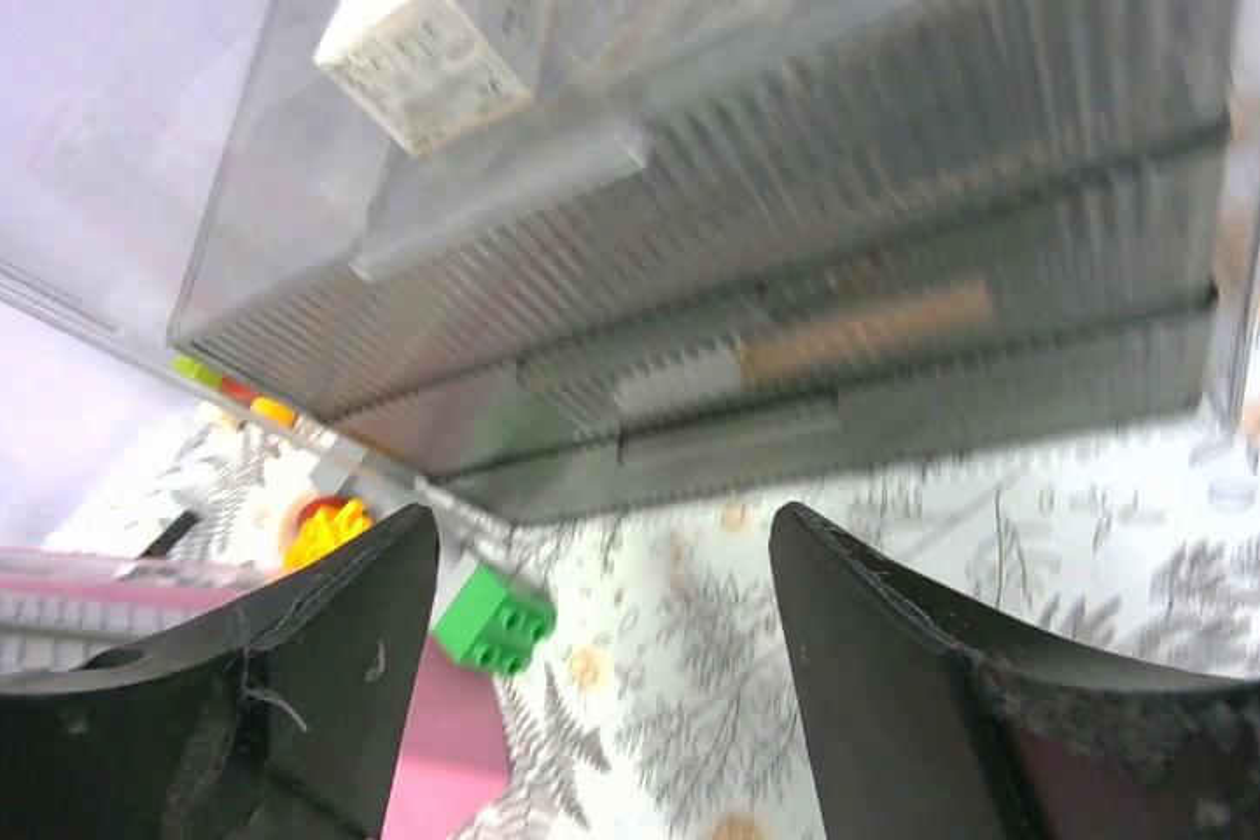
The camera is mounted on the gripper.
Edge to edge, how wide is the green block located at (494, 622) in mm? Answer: around 36 millimeters
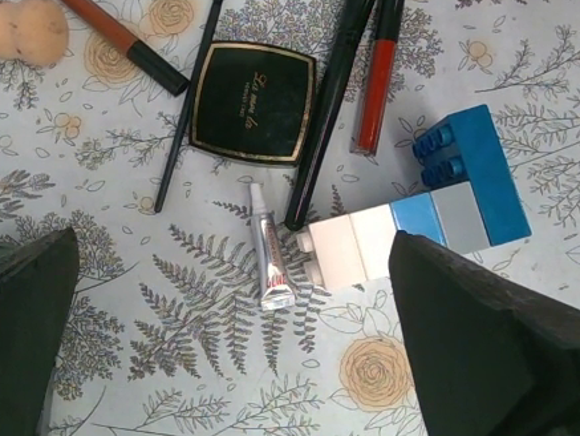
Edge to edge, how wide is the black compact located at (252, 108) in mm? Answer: around 64 millimeters
